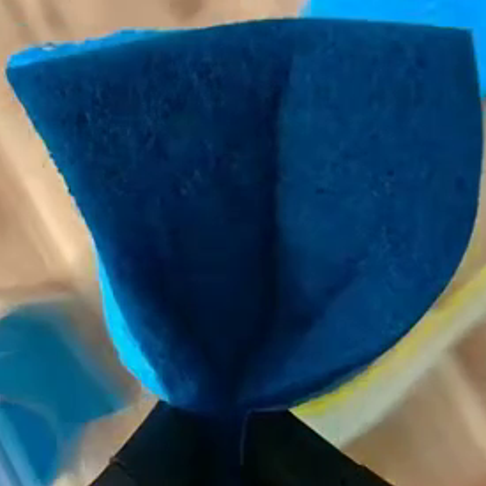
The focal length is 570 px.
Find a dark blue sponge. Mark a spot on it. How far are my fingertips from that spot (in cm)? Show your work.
Where the fingertips would meet: pixel (227, 422), depth ≈ 11.0 cm
Dark blue sponge: pixel (262, 142), depth ≈ 8.3 cm
Forward = object depth - fingertip depth = 8.3 - 11.0 = -2.7 cm
Right of the fingertips ≈ 0.3 cm
Down from the fingertips ≈ -4.5 cm
Distance = √(forward² + right² + down²) = √((-2.7)² + 0.3² + (-4.5)²) = 5.3 cm
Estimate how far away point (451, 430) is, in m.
0.210
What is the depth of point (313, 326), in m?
0.089
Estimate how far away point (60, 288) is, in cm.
26.2
